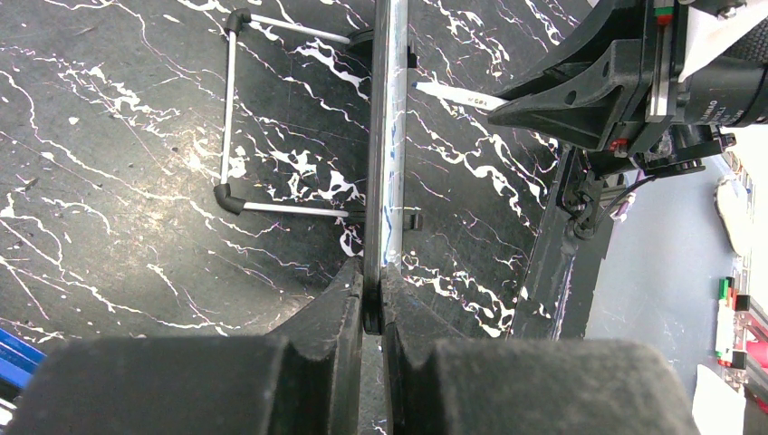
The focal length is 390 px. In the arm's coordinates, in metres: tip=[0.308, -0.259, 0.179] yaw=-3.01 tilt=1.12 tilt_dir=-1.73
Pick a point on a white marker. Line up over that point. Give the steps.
White marker: at (459, 95)
Going straight down, the gripper lands at: (259, 276)
Offset right in the image ~ 0.107 m
Offset up in the image ~ 0.126 m
Image right, in the arm's axes = (cos(yaw), sin(yaw)) = (cos(-3.01), sin(-3.01)) = (-0.991, -0.131)
Image up, in the arm's axes = (-sin(yaw), cos(yaw)) = (0.131, -0.991)
Move = offset right * image right + offset up * image up = 0.107 * (-0.991, -0.131) + 0.126 * (0.131, -0.991) = (-0.090, -0.139) m
Target = tip + move = (0.308, -0.259) + (-0.090, -0.139) = (0.218, -0.398) m
Length of the move = sqrt((-0.090)**2 + (-0.139)**2) = 0.166 m
Lined up already (within 0.02 m)? 0.166 >= 0.02, so no
